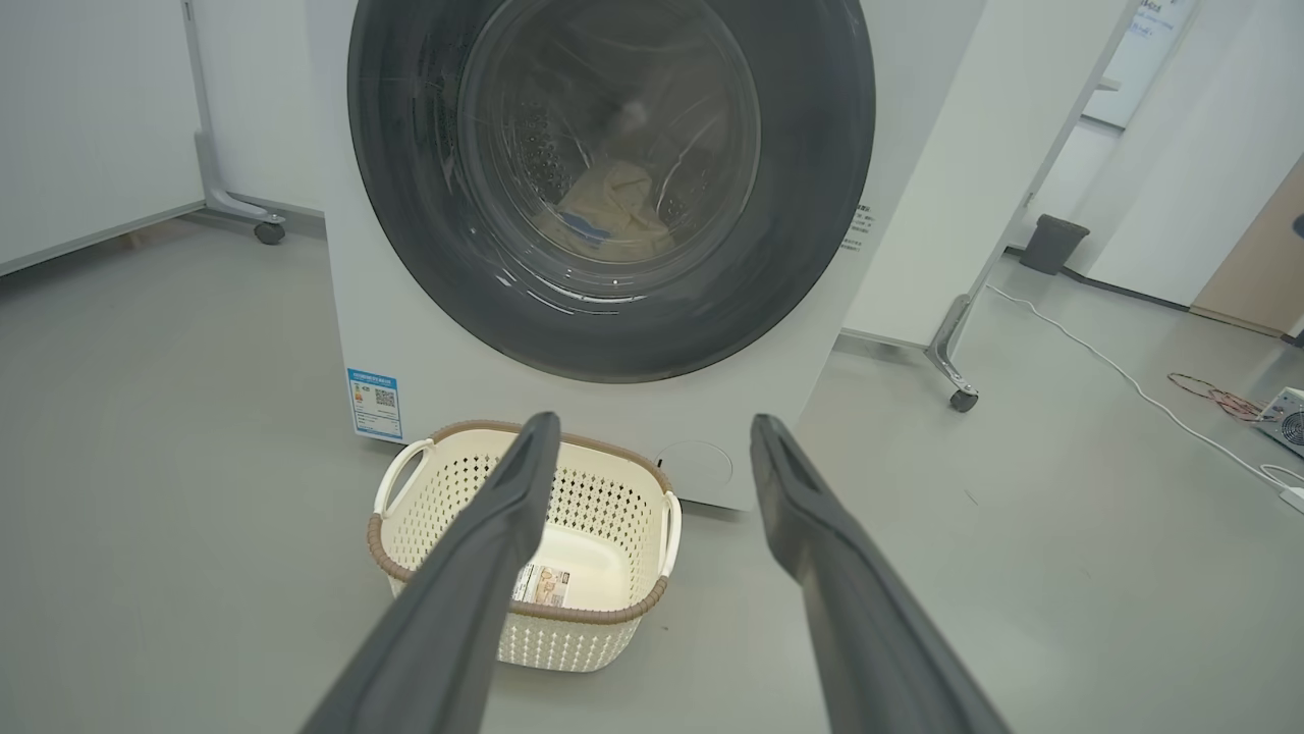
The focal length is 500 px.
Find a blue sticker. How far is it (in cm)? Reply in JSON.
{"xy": [373, 388], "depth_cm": 62.2}
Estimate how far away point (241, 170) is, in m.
1.071
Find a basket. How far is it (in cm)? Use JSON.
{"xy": [608, 546], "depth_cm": 61.7}
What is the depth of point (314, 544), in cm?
55.0
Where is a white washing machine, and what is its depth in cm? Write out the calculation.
Pixel: (573, 283)
Opposite edges: (330, 254), (872, 254)
Span in the image = 872 − 330 = 542 px
Physical span ≈ 57.1 cm
Distance from the camera = focal length × physical span / span in the image = 500 × 57.1 / 542 = 52.7 cm
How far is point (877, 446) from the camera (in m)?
0.964
